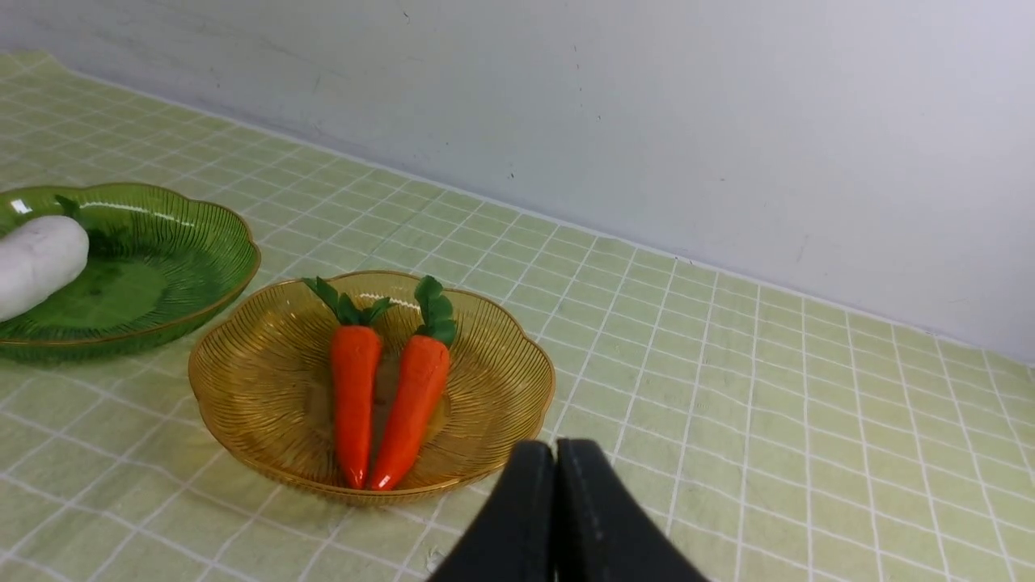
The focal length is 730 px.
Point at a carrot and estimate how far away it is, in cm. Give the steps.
Position in the image: (425, 352)
Edges: (398, 382), (442, 392)
Apparent size = √((442 − 398)² + (392 − 382)²) = 45 px
Real size ≈ 3.3 cm
Depth = focal length × real size ÷ apparent size = 730 × 3.3 ÷ 45 = 53.5 cm
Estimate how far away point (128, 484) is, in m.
0.443
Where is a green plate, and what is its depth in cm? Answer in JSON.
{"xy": [163, 277], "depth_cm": 63.2}
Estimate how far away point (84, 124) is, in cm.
87.1
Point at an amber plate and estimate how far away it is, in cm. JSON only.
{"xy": [256, 369], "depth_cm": 54.1}
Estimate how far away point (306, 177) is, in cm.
85.7
